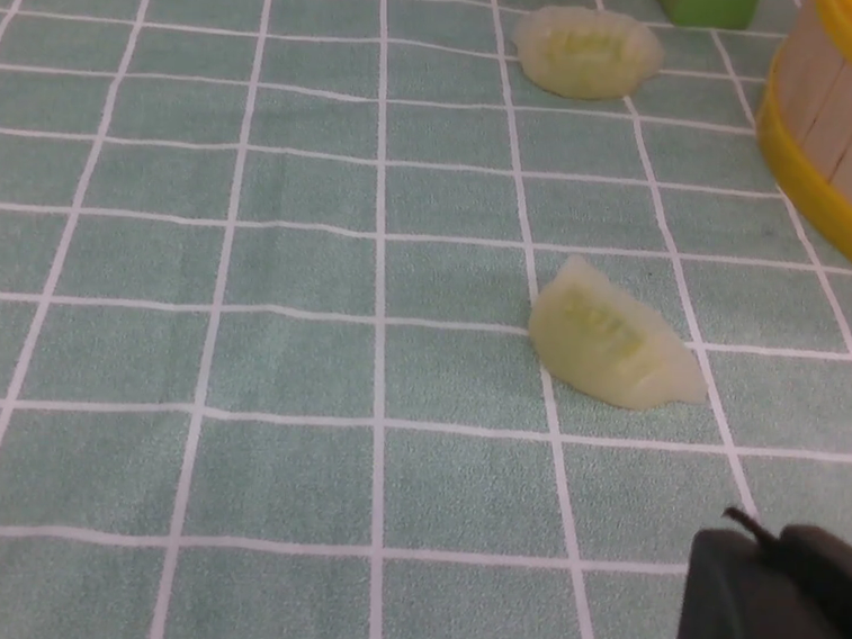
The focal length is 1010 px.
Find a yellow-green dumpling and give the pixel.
x=611, y=343
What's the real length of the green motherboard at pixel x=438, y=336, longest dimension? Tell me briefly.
No green motherboard in view, so I can't say.
